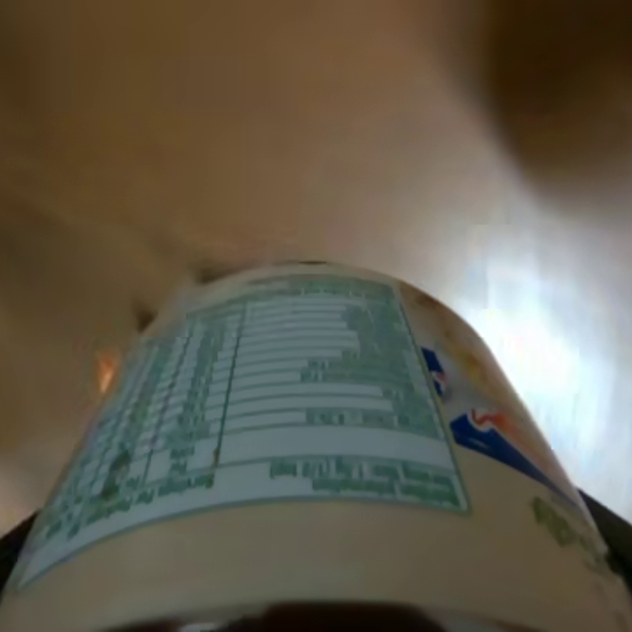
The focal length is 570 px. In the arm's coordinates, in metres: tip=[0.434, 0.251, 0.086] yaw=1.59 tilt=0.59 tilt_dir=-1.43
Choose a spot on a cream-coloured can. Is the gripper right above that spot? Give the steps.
Cream-coloured can: pixel (297, 422)
Where the gripper would land: (473, 308)
Gap right in the image ~ 0.010 m, after correcting for the viewing angle (in raw pixels, the point is left of the landing spot)
Gap up in the image ~ 0.035 m, after correcting for the viewing angle (in raw pixels, the point is below the landing spot)
Image right, in the arm's axes = (cos(yaw), sin(yaw)) = (cos(1.59), sin(1.59)) = (-0.019, 1.000)
Image up, in the arm's axes = (-sin(yaw), cos(yaw)) = (-1.000, -0.019)
Move = gap right * image right + gap up * image up = 0.010 * (-0.019, 1.000) + 0.035 * (-1.000, -0.019) = (-0.035, 0.009) m
Goal = tip + move = (0.434, 0.251) + (-0.035, 0.009) = (0.399, 0.260) m
Length of the move = sqrt((-0.035)**2 + 0.009**2) = 0.036 m
Lined up (within 0.02 m)? 0.036 >= 0.02, so no
